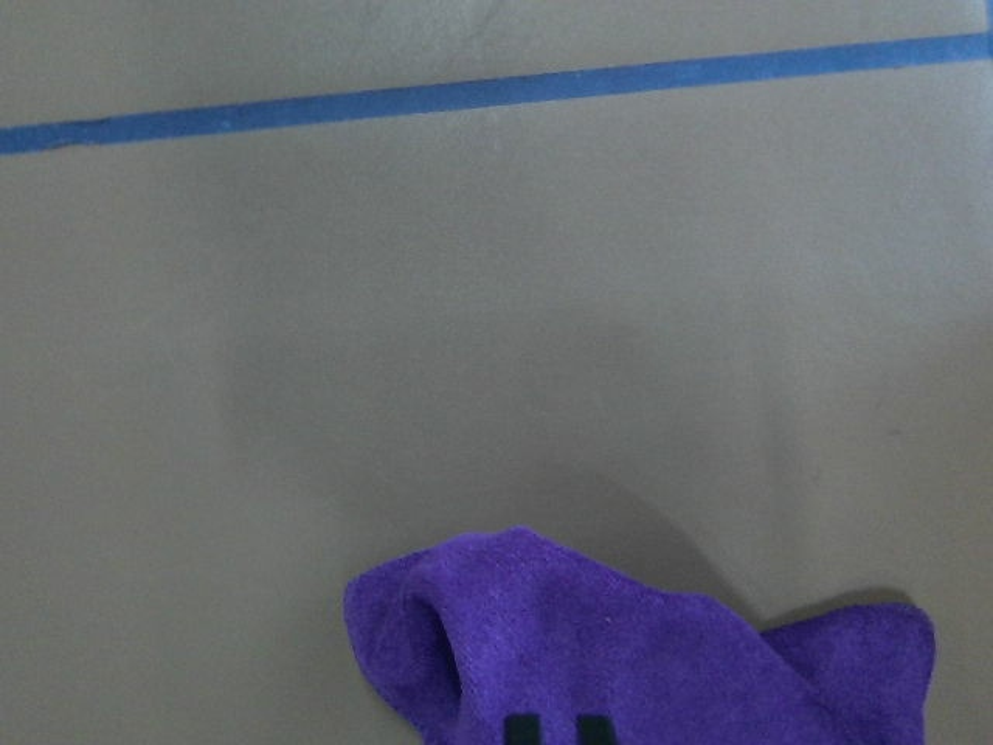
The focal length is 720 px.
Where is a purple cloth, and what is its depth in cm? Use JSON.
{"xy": [481, 629], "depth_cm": 19.2}
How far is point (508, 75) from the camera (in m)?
0.26
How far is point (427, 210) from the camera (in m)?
0.26
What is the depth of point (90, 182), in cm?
25.2
